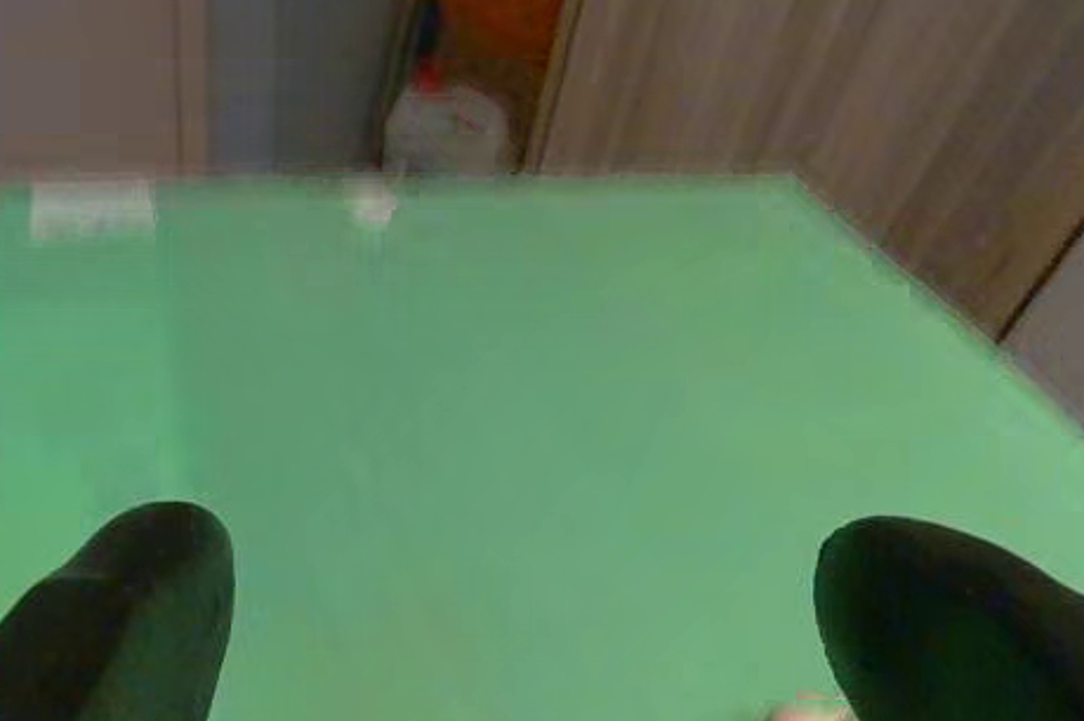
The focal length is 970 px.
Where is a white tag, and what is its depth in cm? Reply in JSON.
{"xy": [88, 208], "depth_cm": 36.1}
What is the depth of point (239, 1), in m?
0.954
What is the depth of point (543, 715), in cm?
23.2
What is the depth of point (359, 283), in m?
0.356
